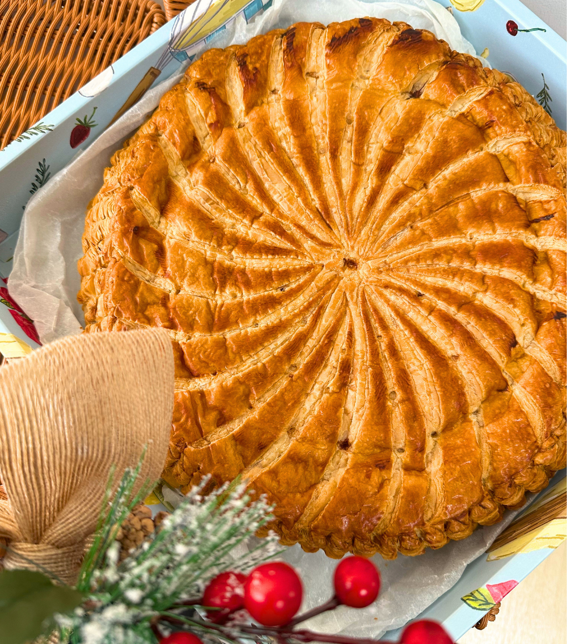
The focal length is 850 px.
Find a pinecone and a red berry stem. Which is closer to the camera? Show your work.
Pinecone: at (137, 528), depth ≈ 36.8 cm
Red berry stem: at (315, 611), depth ≈ 31.5 cm
Comparison: 31.5 < 36.8
Closer: red berry stem
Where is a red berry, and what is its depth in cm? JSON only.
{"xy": [273, 593], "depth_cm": 30.2}
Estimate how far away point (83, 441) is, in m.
0.343
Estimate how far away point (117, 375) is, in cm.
34.6
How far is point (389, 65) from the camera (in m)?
0.470
